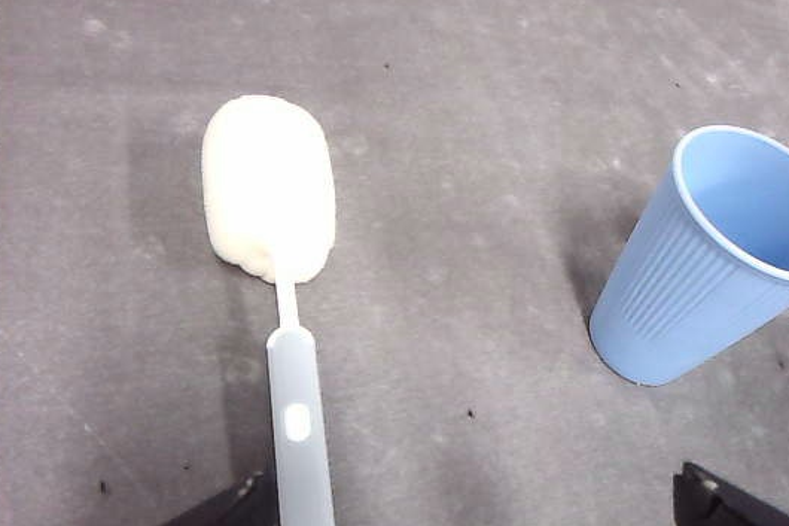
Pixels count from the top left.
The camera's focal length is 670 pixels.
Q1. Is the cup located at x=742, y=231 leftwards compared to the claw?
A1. no

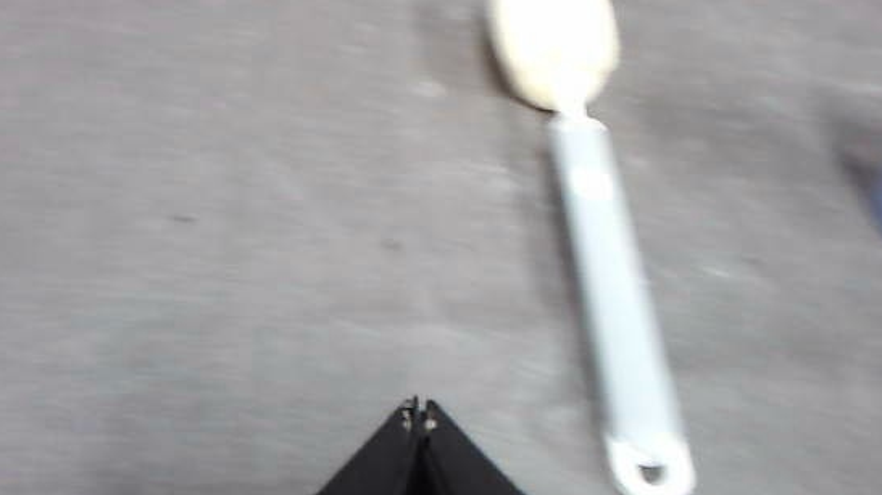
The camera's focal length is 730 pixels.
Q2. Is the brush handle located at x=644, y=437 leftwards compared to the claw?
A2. no

